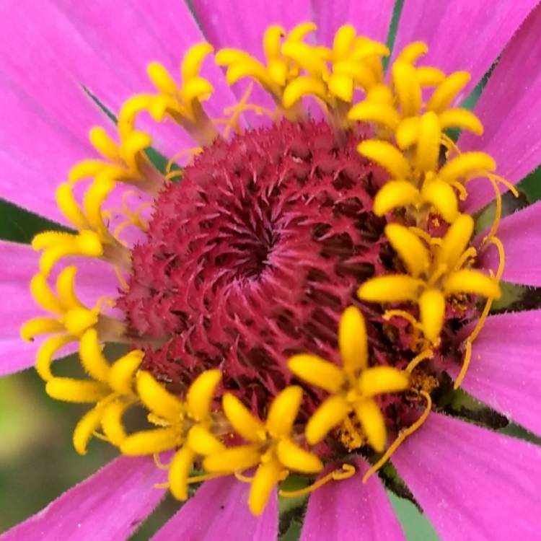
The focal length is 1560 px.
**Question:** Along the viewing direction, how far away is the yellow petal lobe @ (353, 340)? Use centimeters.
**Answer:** Depth: 8.1 centimeters.

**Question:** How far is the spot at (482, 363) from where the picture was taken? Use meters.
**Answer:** Its depth is about 0.085 meters.

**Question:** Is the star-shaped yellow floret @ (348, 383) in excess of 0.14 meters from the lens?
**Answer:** No.

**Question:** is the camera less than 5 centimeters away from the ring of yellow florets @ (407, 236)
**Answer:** No.

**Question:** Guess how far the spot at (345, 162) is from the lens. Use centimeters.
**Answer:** It's roughly 8.8 centimeters from the lens.

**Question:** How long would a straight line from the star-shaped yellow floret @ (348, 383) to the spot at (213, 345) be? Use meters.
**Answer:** About 0.009 meters, straight-line.

